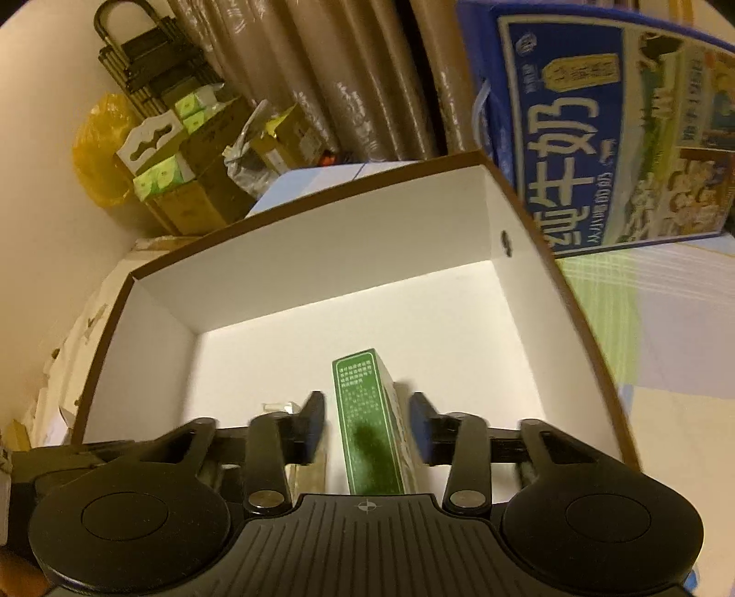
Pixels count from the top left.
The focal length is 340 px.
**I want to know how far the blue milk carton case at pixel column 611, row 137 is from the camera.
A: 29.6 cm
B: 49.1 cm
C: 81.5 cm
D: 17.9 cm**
D

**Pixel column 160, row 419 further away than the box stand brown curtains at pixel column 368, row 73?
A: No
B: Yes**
A

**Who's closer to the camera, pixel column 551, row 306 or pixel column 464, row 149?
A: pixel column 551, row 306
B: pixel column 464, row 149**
A

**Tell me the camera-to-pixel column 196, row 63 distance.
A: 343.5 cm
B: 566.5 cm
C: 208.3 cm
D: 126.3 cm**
D

